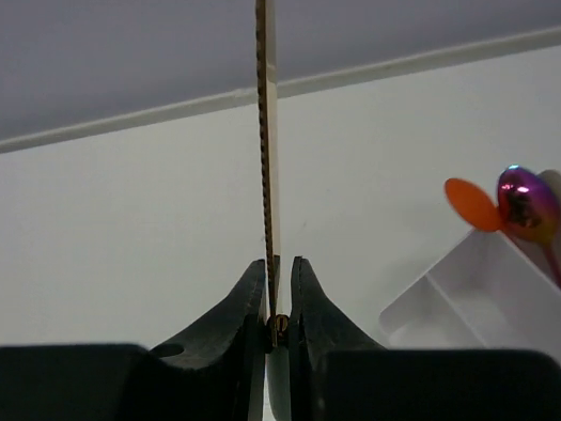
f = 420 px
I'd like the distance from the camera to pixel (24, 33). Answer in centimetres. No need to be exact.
49 centimetres
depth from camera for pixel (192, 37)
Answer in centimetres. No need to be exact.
50 centimetres
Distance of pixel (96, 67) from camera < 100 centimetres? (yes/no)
yes
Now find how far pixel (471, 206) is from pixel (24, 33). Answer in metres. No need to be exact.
0.51 metres
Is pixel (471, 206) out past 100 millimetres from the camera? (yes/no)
yes
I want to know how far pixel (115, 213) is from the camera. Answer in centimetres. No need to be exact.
52 centimetres
